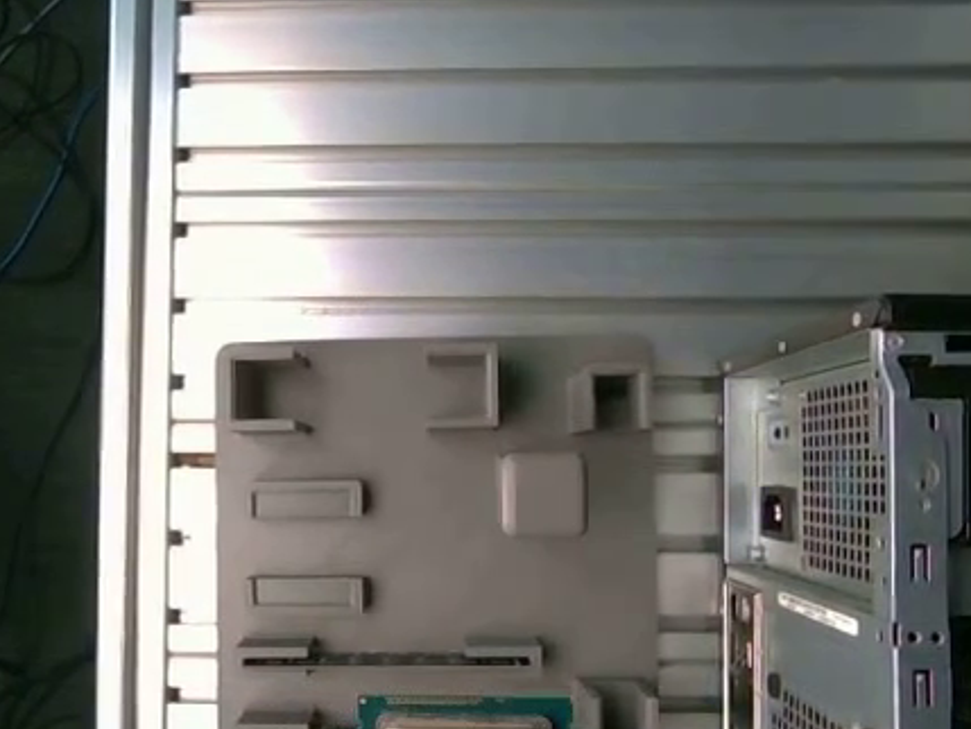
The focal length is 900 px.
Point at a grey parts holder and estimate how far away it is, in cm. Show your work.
Location: (435, 505)
Opposite edges: (217, 549), (654, 538)
Size in pixels = sqrt((654 - 217)^2 + (549 - 538)^2) = 437 px
Physical size: about 21.7 cm
Depth = focal length * physical size / size in pixels = 900 * 21.7 / 437 = 44.7 cm
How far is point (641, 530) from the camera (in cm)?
44.1
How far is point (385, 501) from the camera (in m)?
0.446
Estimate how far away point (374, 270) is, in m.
0.460
